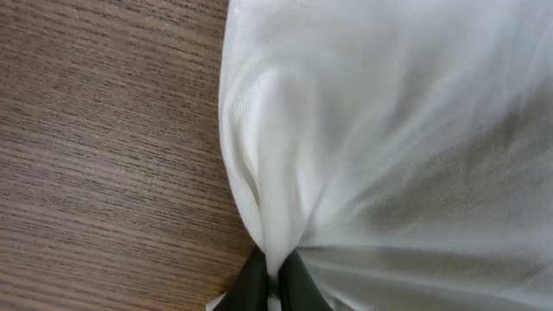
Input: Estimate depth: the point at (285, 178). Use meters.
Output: Approx. 0.085 m.
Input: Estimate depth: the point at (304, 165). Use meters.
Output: Approx. 0.084 m.
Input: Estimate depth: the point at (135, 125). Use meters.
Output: Approx. 0.081 m.
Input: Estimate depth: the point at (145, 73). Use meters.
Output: Approx. 0.075 m.
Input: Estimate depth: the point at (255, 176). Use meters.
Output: Approx. 0.085 m.
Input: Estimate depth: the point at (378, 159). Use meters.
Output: Approx. 0.084 m.
